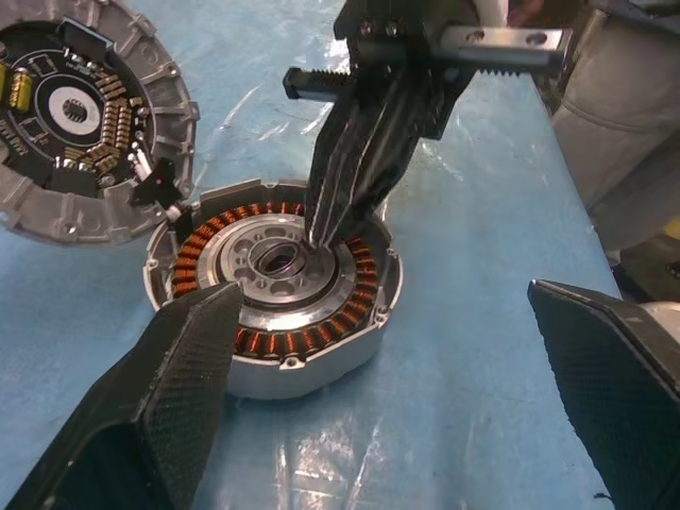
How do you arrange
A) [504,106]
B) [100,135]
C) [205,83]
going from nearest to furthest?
[100,135] < [205,83] < [504,106]

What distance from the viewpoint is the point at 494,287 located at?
20.7cm

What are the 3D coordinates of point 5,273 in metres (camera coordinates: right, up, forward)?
(-0.142, -0.008, 0.175)

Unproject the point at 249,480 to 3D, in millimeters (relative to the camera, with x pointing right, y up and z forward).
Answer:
(-30, -73, 134)

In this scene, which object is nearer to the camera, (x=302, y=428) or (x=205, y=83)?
(x=302, y=428)

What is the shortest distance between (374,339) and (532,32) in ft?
0.353

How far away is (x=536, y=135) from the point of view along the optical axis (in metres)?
0.322

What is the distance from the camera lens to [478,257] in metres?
0.220

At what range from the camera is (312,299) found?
139 millimetres

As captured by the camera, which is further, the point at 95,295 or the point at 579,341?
the point at 95,295

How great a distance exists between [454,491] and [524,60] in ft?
0.463

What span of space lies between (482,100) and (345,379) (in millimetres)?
288

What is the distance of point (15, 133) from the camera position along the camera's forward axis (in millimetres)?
116

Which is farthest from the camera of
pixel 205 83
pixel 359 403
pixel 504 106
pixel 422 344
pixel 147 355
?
pixel 504 106

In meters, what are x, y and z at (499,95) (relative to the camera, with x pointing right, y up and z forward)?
(0.141, 0.143, 0.370)

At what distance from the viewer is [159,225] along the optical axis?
14.2cm

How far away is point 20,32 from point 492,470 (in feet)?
0.651

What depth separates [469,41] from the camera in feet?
0.430

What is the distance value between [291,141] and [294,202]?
11.2 centimetres

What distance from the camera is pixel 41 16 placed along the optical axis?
4.44 inches

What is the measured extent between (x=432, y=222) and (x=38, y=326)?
0.190 metres

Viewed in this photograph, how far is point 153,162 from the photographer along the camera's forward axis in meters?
0.139

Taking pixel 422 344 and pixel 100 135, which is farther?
pixel 422 344
